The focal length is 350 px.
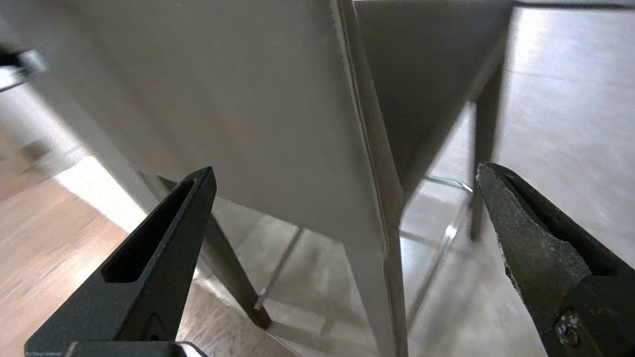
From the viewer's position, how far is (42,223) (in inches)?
48.33

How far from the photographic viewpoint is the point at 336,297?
2.616 feet

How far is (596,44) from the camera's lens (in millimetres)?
1228

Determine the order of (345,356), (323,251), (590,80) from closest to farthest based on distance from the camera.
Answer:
(345,356) < (323,251) < (590,80)

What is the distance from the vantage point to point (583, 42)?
124.9 cm

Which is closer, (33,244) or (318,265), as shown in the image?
(318,265)

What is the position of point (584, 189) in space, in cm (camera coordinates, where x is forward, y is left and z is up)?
(84.9, -65.6, -2.8)

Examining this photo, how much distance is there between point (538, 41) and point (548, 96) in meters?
0.344

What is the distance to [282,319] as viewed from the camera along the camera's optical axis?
79.0 cm

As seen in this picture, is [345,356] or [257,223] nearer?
[345,356]

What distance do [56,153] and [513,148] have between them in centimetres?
176.6

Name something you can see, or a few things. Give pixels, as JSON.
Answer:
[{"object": "dark stool", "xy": [417, 71]}]

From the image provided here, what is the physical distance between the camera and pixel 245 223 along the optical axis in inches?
39.87

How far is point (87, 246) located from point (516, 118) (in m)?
1.395

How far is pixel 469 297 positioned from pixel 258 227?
0.567 meters

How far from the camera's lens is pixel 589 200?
32.58 inches

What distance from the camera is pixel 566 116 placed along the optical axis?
1033 millimetres

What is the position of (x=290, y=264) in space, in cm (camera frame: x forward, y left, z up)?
(88.5, 6.9, -21.9)
